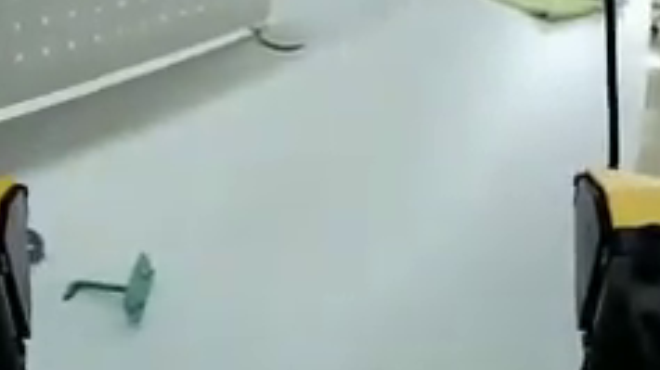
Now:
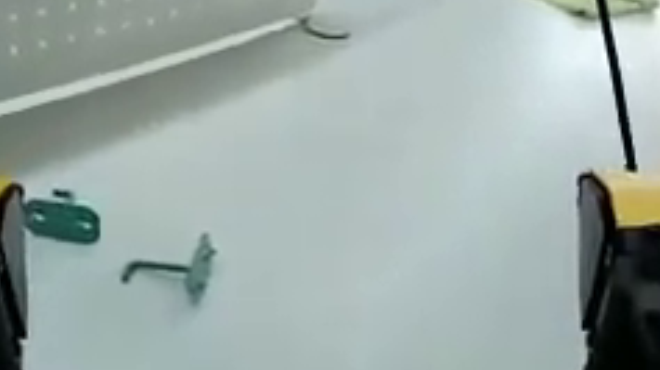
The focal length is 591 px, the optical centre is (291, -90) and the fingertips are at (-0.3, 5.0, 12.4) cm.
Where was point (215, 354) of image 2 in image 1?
out of view
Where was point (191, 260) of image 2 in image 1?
[129, 280]
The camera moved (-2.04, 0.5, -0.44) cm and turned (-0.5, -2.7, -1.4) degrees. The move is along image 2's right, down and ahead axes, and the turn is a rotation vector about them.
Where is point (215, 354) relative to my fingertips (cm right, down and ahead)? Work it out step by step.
Same point in image 1: out of view, so can't triangulate
Depth by eye: about 21.6 cm
Right of the camera: about -3.5 cm
Down from the camera: about 20.7 cm
From the fingertips = (right, down, depth) - fingertips = (-3.5, 20.7, 21.6) - (-0.3, 5.0, 12.4) = (-3.2, 15.7, 9.2) cm
Would the fingertips close on that exact spot? no
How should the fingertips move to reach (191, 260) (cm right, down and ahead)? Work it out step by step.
Same point in image 1: (129, 280)
Lens distortion: too large to triangulate
Depth by eye: about 25.7 cm
Right of the camera: about -5.0 cm
Down from the camera: about 17.7 cm
From the fingertips = (right, down, depth) - fingertips = (-5.0, 17.7, 25.7) - (-0.3, 5.0, 12.4) = (-4.7, 12.7, 13.3) cm
Would the fingertips close on that exact spot? no
